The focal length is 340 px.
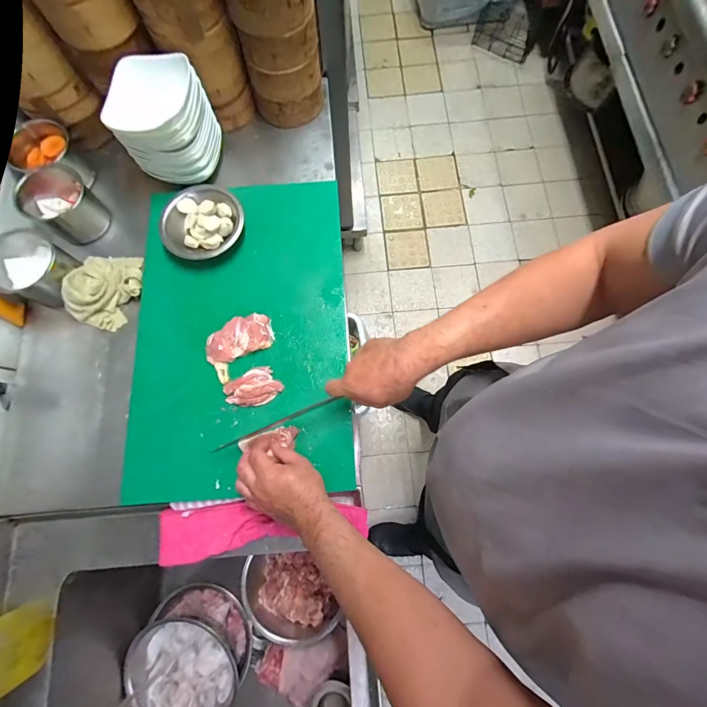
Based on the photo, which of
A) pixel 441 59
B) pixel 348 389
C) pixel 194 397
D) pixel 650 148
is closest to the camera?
pixel 348 389

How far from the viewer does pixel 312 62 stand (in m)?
0.65

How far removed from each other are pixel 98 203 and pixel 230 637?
947 mm

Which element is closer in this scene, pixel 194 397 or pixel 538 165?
pixel 194 397

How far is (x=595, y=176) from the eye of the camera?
1701mm

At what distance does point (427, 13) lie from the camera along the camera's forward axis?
1.82 m

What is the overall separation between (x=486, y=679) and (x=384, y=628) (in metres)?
0.09

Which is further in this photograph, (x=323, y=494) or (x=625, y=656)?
(x=323, y=494)

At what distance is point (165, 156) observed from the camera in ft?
2.02

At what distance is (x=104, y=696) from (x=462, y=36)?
290.9 centimetres

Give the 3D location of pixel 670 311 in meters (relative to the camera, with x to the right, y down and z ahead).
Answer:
(0.194, -0.026, 0.207)

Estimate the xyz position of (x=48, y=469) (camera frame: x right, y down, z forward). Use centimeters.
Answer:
(-54.9, 20.8, 60.8)

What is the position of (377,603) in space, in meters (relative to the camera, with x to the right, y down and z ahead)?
(0.024, 0.252, 0.341)

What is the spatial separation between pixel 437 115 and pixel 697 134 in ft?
3.76

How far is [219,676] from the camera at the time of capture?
68.0cm

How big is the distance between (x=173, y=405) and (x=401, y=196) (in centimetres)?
150.3

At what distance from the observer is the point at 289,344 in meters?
0.60

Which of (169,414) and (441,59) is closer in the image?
(169,414)

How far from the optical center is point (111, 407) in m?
0.59

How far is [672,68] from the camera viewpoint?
38.36 inches

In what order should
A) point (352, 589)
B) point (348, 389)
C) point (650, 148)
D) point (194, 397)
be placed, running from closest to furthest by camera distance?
point (352, 589), point (348, 389), point (194, 397), point (650, 148)

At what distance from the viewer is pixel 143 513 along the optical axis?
1.891 feet

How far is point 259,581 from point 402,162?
1.80m
